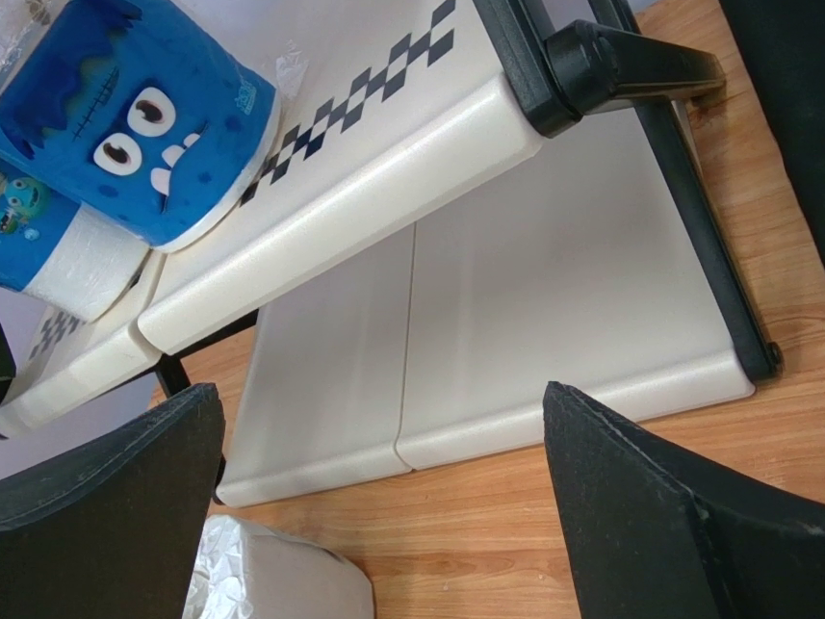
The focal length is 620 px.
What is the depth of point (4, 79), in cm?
25.1
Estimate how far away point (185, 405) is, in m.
0.127
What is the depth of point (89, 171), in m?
0.273
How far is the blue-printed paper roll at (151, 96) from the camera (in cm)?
28.2
